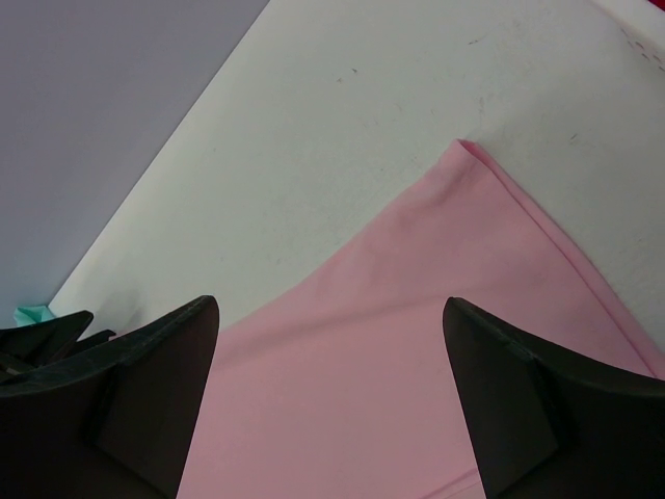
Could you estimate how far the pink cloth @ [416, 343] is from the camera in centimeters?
roughly 27.4 centimetres

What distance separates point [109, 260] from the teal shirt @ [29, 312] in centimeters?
roughly 25.1 centimetres

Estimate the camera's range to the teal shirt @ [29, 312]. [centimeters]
roughly 70.9 centimetres

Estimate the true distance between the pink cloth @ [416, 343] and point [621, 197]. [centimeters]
roughly 14.6 centimetres

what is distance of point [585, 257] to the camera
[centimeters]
roughly 22.1 centimetres

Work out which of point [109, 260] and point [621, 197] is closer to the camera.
point [621, 197]

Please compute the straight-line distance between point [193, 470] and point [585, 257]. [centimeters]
roughly 39.2 centimetres

